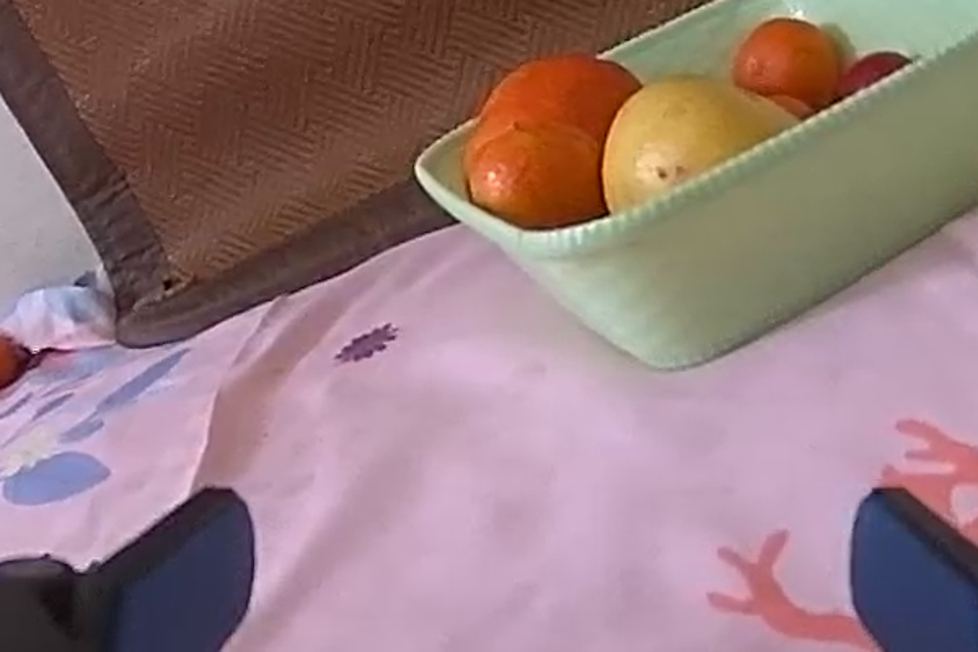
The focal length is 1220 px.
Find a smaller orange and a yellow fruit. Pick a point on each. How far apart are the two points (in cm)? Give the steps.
Smaller orange: pixel (522, 171), depth ≈ 34.9 cm
Yellow fruit: pixel (675, 127), depth ≈ 32.5 cm
Offset across the image ≈ 4.3 cm
Depth offset = 34.9 − 32.5 = 2.4 cm
Straight-line distance = √(offset across the image² + depth offset²) = √(4.3² + 2.4²) = 4.9 cm
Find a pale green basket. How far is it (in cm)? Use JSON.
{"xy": [685, 274], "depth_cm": 30.8}
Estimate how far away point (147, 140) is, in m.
0.618
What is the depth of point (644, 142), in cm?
32.9
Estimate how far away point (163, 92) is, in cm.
60.8
